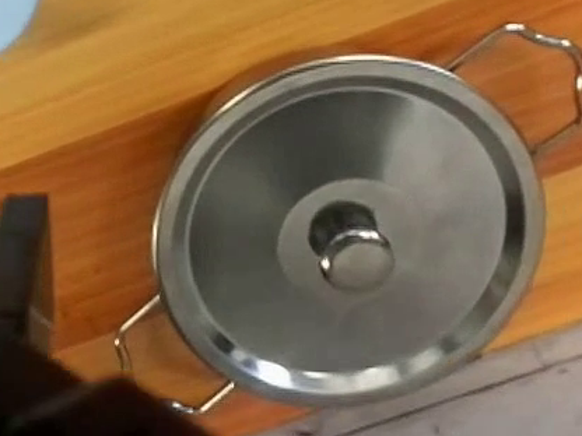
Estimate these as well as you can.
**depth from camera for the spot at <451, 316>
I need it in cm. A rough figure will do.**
It's 30 cm away.

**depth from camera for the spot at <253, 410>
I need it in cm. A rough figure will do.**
It's 32 cm away.

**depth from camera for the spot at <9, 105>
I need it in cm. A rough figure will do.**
It's 27 cm away.

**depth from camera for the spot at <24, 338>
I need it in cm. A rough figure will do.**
It's 11 cm away.

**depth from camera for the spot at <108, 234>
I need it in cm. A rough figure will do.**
It's 30 cm away.

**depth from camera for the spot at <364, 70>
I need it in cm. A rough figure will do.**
It's 26 cm away.

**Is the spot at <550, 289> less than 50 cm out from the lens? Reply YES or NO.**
YES

